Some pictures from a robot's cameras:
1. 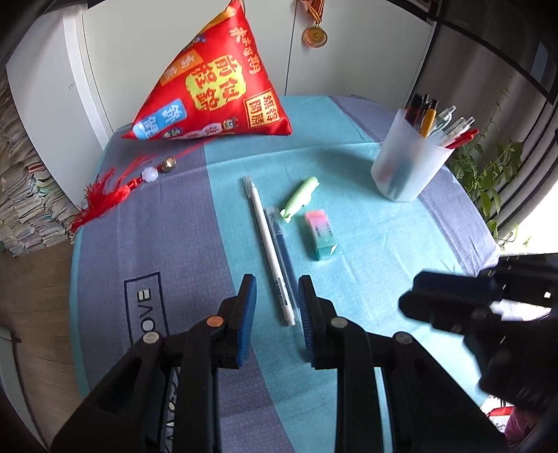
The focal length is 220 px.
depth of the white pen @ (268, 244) 18.3 cm.
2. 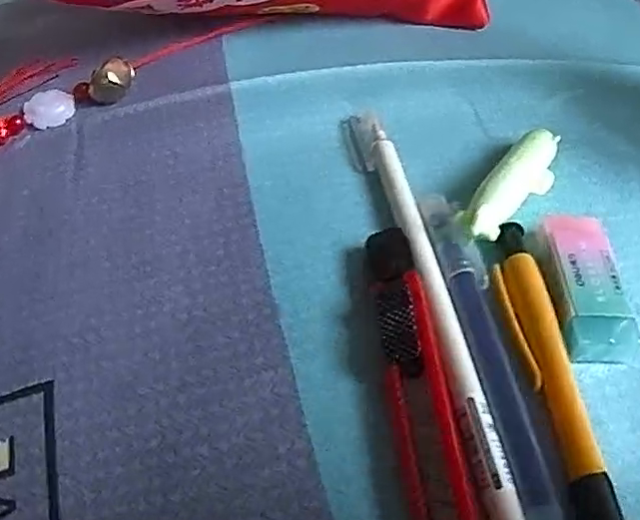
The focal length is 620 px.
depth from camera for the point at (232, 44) 25.5 cm.
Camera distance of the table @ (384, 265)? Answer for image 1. 18.7 cm.
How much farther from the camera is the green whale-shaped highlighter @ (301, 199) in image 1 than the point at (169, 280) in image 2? 3.9 cm.
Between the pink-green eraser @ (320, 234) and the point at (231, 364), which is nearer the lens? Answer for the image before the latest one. The point at (231, 364).
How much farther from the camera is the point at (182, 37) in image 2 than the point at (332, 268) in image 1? 7.9 cm.
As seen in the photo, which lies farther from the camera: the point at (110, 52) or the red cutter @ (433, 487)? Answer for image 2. The point at (110, 52).
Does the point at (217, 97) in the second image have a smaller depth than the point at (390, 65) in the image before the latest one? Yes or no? Yes.
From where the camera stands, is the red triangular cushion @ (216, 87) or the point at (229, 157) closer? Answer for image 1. The red triangular cushion @ (216, 87).
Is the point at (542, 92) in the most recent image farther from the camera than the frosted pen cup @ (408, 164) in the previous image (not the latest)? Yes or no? Yes.
